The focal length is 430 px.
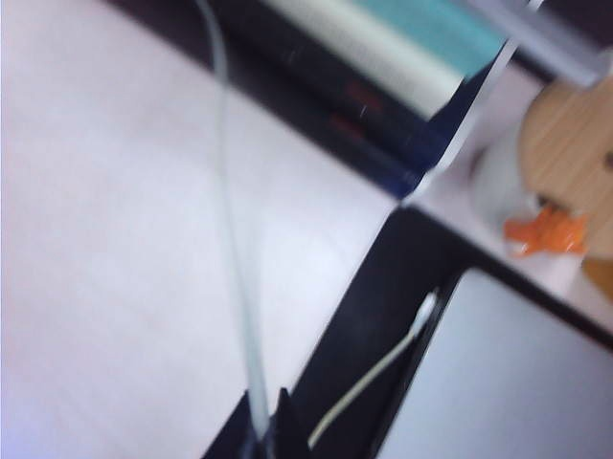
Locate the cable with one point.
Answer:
[227,220]

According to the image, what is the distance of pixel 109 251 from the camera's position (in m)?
0.255

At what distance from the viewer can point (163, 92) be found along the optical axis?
27.1 cm

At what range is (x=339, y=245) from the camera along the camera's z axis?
0.282 m

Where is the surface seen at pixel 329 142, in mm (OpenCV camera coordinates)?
(11, -54, 274)

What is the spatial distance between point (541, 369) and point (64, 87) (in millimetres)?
338

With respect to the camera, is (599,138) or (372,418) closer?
(599,138)

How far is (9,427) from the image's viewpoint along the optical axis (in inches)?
9.19

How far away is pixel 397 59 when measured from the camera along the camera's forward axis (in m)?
0.232

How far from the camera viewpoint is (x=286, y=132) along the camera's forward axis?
0.932ft

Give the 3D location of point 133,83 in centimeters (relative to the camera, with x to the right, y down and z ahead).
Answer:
(-10.9, -8.9, 26.8)

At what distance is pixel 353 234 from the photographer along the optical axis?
0.936 ft

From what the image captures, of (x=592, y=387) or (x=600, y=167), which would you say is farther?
(x=592, y=387)

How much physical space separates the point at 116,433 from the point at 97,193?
0.137 metres

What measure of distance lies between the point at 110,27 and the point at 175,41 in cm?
4.2

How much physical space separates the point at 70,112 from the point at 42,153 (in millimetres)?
29

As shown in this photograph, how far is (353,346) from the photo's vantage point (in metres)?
0.273

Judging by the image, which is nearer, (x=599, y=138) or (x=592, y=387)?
(x=599, y=138)
